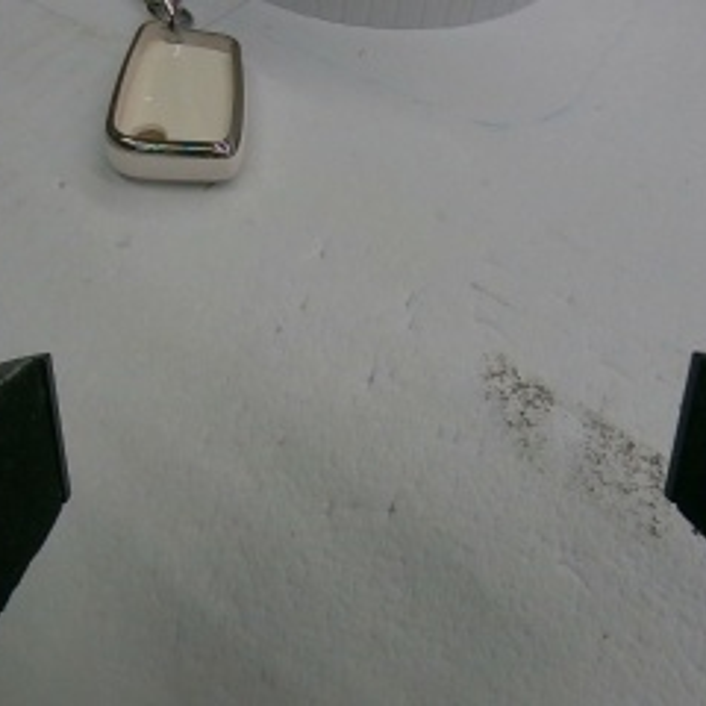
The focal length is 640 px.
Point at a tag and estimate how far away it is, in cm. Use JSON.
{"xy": [177, 101], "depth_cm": 19.7}
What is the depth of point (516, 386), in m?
0.159
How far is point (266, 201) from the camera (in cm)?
18.9
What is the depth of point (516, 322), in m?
0.169
